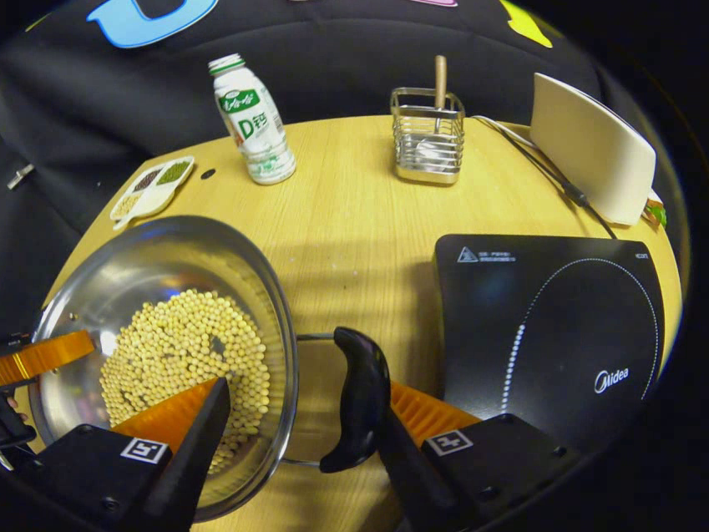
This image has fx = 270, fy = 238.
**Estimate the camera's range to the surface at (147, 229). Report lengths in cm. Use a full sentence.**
Relative to the camera, the surface at (147, 229) sits at a depth of 17.5 cm.

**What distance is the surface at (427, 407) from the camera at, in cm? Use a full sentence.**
The camera sees the surface at (427, 407) at a depth of 10.6 cm.

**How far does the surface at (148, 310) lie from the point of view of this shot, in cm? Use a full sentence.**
The z-distance from the camera to the surface at (148, 310) is 18.8 cm.

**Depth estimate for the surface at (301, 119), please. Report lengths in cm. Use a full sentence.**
The distance between the lens and the surface at (301, 119) is 53.1 cm.

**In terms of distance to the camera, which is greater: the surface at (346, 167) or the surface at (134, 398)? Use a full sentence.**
Comparing the surface at (346, 167) with the surface at (134, 398), the object at greater depth is the surface at (346, 167).

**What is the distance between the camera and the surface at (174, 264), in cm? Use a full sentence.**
The range from the camera to the surface at (174, 264) is 19.0 cm.

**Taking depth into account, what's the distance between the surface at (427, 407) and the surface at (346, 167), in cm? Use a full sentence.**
The surface at (427, 407) and the surface at (346, 167) sit about 32.0 cm from each other.

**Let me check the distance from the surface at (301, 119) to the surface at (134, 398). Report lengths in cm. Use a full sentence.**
The actual distance between the surface at (301, 119) and the surface at (134, 398) is close to 65.4 cm.

